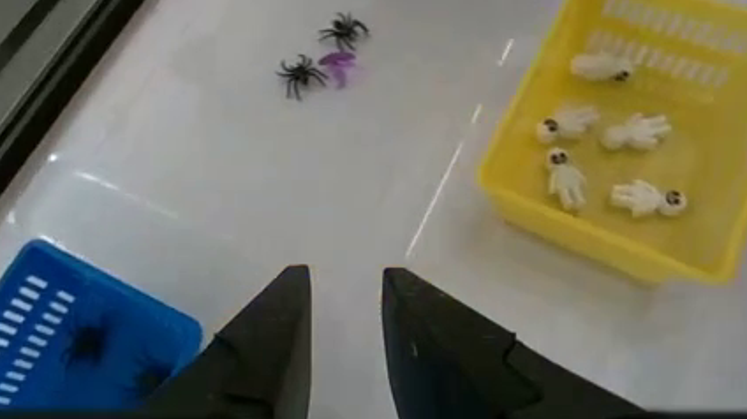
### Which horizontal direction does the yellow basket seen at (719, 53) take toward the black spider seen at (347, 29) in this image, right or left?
left

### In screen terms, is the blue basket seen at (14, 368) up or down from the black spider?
down

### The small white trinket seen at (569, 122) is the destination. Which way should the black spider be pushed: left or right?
right

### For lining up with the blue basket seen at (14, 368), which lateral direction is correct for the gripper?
left

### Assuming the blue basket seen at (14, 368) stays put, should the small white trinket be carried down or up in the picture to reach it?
down

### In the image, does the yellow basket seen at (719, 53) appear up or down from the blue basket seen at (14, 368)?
up

